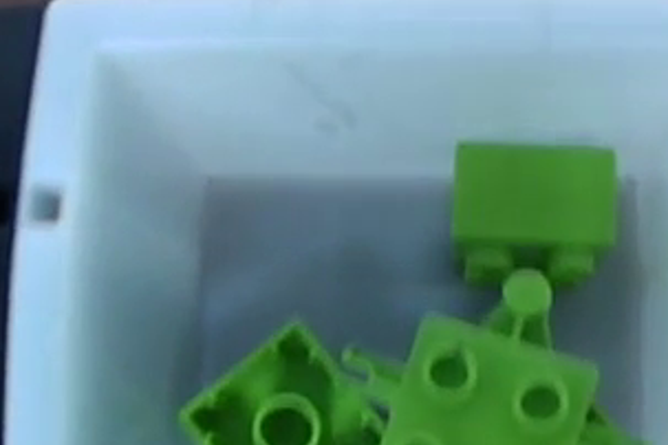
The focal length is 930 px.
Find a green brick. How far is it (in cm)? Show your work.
Location: (532, 203)
Opposite edges: (453, 213), (616, 213)
Size in the image = 616 - 453 = 163 px
Actual size ≈ 3.1 cm
Distance from the camera = focal length · actual size / size in the image = 930 · 3.1 / 163 = 17.7 cm
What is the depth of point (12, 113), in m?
0.138
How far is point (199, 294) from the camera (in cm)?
19.6
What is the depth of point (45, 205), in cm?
13.3
